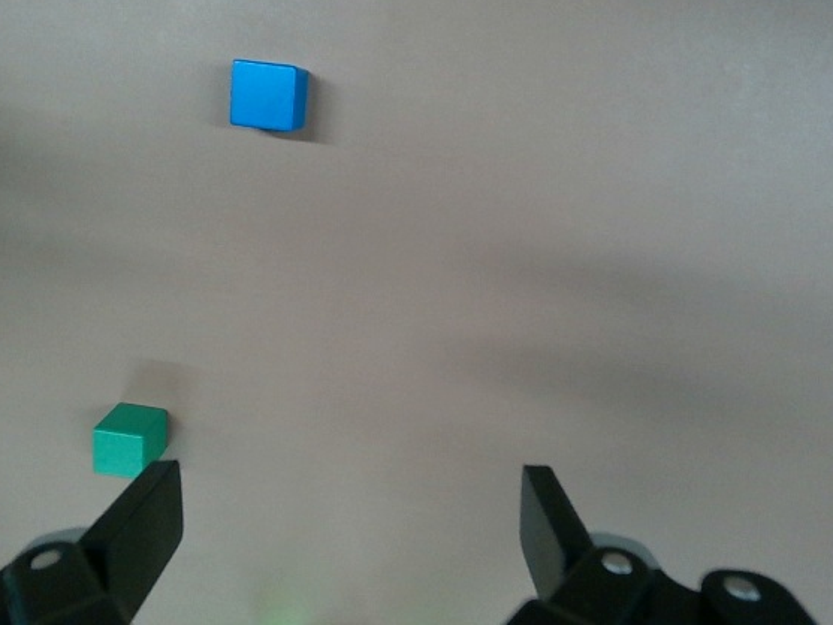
Suppose the blue block seen at [269, 93] stays put and the green cube seen at [130, 434] gets nudged toward it. Seen from the camera, does the green cube seen at [130, 434] slide right or left?
right

If crop_x is updated from the blue block seen at [269, 93]'s center x to the green cube seen at [130, 434]'s center x, does the crop move toward the right or left?
left

